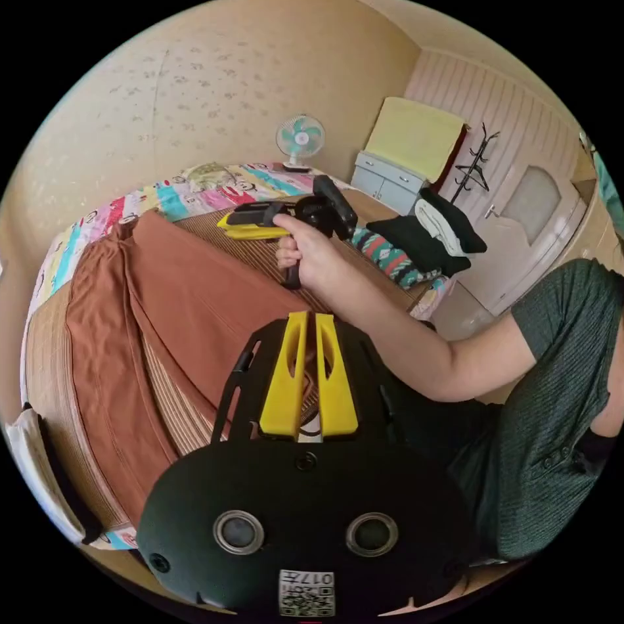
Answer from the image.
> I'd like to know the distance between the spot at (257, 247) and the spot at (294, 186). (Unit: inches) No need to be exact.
29 in
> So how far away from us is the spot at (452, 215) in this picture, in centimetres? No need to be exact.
57 cm
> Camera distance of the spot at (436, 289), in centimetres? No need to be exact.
62 cm
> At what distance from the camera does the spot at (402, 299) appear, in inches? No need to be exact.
22 in
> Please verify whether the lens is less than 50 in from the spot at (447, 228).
Yep
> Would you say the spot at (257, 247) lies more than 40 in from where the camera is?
Nope
